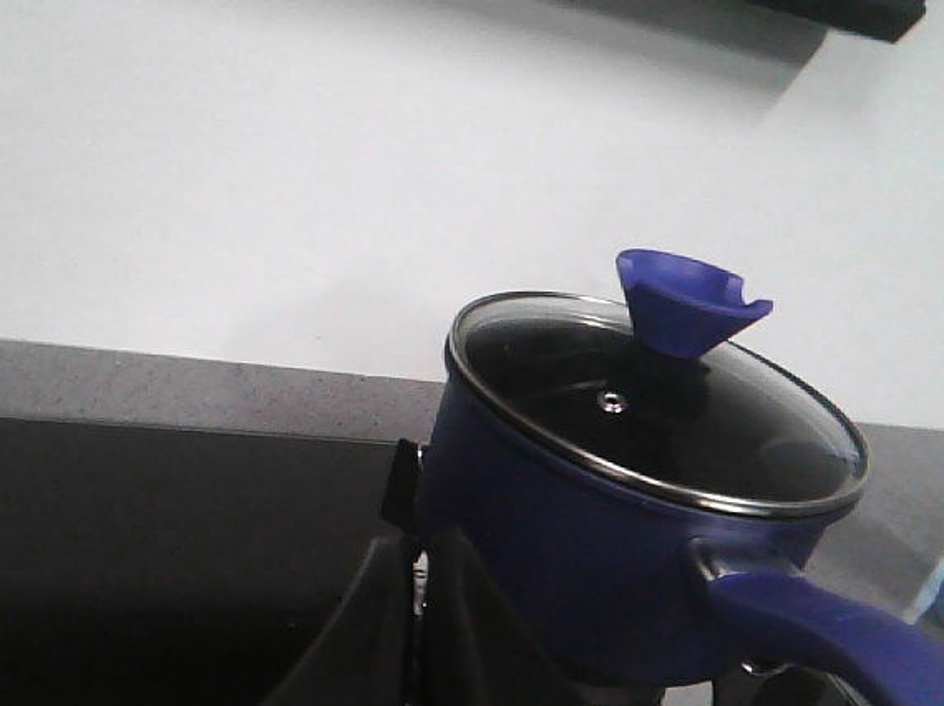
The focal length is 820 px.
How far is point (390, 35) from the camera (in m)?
0.494
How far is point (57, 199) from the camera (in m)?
0.496
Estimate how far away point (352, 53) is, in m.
0.493
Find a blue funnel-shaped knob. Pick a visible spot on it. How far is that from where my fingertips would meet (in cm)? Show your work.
Where the fingertips would meet: at (421, 597), depth ≈ 11.6 cm
Blue funnel-shaped knob: at (687, 304), depth ≈ 28.7 cm
Ahead = object depth - fingertip depth = 28.7 - 11.6 = 17.1 cm
Right of the fingertips ≈ 9.2 cm
Down from the fingertips ≈ -5.4 cm
Straight-line distance = sqrt(ahead^2 + right^2 + down^2) = sqrt(17.1^2 + 9.2^2 + (-5.4)^2) = 20.2 cm
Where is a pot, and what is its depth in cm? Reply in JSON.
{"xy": [589, 529], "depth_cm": 27.3}
